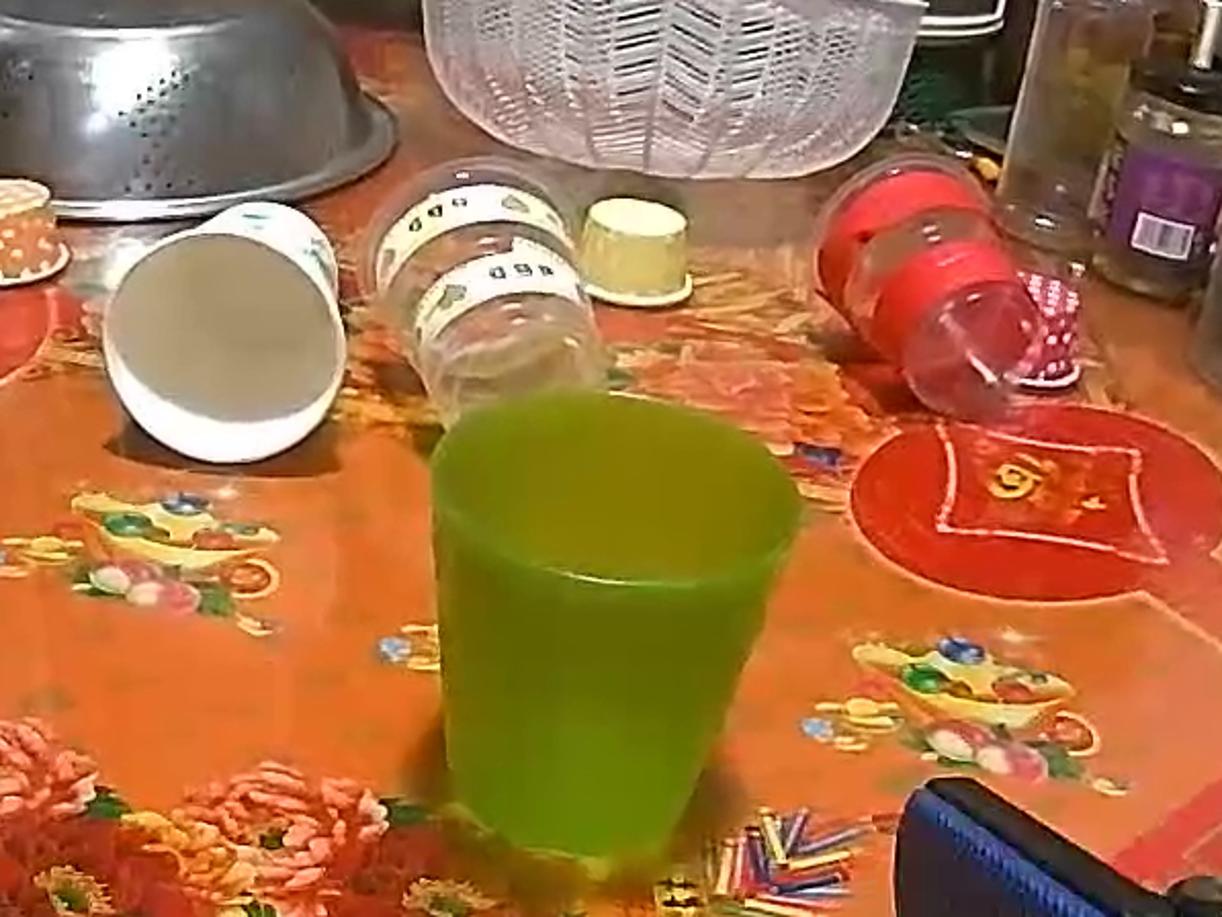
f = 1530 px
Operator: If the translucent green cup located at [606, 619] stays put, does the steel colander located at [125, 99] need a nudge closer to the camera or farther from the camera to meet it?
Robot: closer
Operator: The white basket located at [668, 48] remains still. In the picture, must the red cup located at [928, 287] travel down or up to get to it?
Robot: up
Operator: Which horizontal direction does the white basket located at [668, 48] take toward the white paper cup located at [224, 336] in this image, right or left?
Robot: left
